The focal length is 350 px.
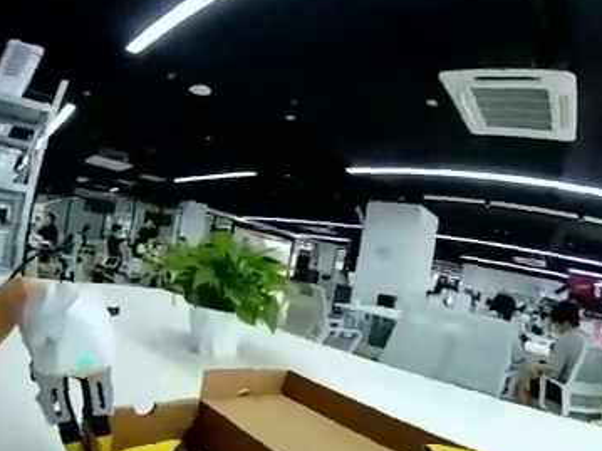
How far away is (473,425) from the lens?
0.649 metres

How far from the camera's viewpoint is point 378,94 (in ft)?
9.762

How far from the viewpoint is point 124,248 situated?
503.1 centimetres

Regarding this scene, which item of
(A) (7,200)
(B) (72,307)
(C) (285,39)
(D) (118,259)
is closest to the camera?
(B) (72,307)

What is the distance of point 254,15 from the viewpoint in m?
2.269

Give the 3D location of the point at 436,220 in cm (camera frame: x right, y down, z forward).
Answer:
(215.4, -13.6, 536.5)

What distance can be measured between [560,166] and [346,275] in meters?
3.429

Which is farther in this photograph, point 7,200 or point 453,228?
point 453,228

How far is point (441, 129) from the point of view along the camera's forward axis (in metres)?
3.212

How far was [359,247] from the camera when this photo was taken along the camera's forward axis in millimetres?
5316

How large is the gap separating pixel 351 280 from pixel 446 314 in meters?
4.135

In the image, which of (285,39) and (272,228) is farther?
(272,228)

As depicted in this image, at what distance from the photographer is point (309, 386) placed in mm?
464

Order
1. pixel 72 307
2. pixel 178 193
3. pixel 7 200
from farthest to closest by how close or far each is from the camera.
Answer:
pixel 178 193
pixel 7 200
pixel 72 307

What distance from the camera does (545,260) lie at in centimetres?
457.0

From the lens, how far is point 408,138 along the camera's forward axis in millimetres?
3572

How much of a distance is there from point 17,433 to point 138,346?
514 millimetres

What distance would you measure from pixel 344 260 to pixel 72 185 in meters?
4.557

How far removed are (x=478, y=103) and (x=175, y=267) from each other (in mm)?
2523

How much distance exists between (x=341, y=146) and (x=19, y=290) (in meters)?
4.107

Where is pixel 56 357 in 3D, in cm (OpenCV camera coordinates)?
(-19.6, 9.7, 21.8)

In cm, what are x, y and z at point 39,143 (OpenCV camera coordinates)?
(-166.5, -62.4, 180.0)

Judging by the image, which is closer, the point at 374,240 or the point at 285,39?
the point at 285,39
